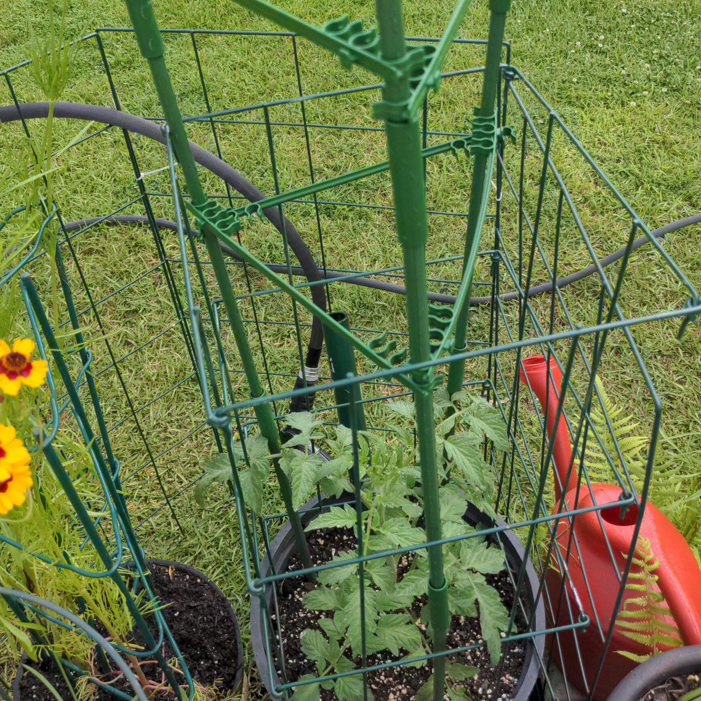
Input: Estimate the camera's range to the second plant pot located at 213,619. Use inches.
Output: roughly 44.6 inches
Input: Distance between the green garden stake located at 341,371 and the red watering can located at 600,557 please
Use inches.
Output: roughly 14.3 inches
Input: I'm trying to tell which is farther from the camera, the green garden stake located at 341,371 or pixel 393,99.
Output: the green garden stake located at 341,371
